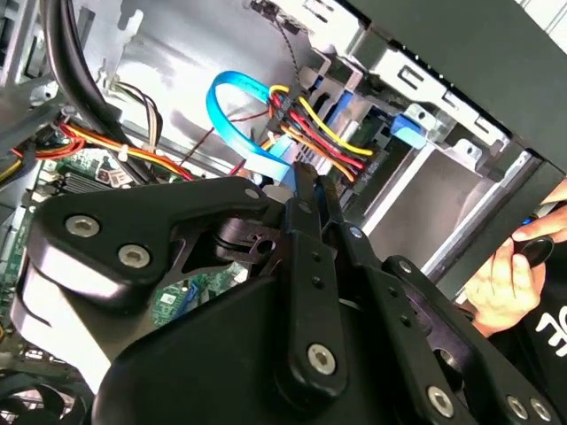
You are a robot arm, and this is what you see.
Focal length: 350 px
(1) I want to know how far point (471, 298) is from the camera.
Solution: roughly 45.5 centimeters
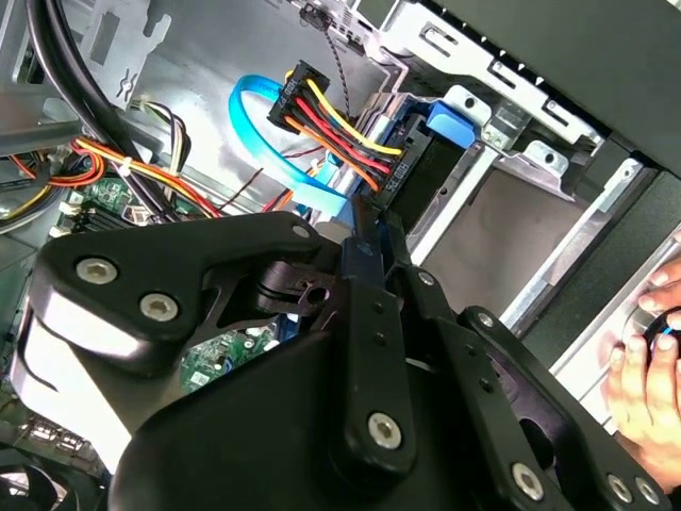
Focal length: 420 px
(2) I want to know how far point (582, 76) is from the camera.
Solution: roughly 12.8 centimeters
